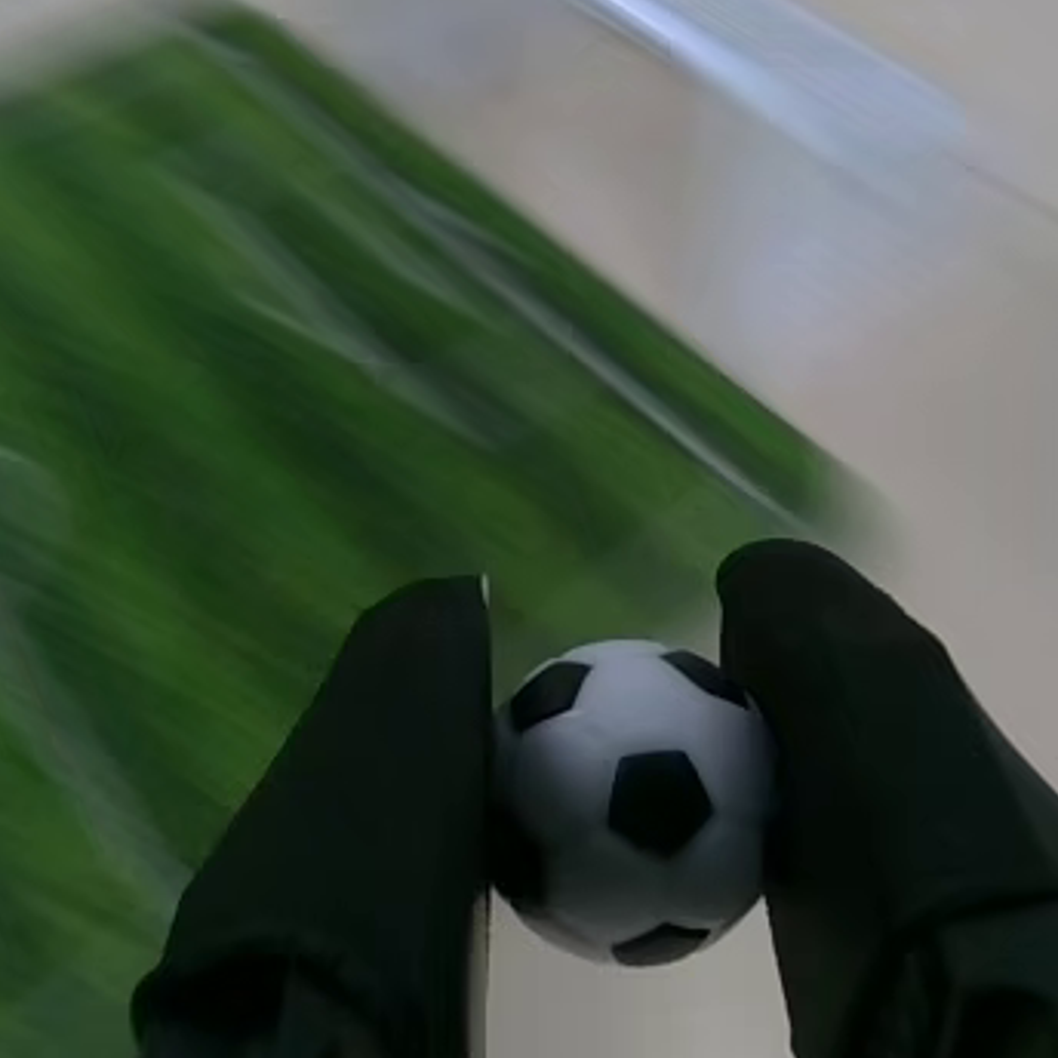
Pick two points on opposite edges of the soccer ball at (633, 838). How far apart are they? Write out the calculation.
Real size: about 2.1 cm
Edge pixels: (633, 641), (633, 964)
Size in pixels = 964 - 641 = 323 px
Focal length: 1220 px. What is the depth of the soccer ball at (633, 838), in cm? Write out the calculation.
Depth = focal length * real size / size in pixels = 1220 * 2.1 / 323 = 7.9 cm
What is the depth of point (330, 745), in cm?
6.9
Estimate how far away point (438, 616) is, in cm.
8.3
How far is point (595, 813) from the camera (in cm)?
7.6
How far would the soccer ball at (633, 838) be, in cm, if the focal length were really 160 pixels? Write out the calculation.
Depth = focal length * real size / size in pixels = 160 * 2.1 / 323 = 1.0 cm
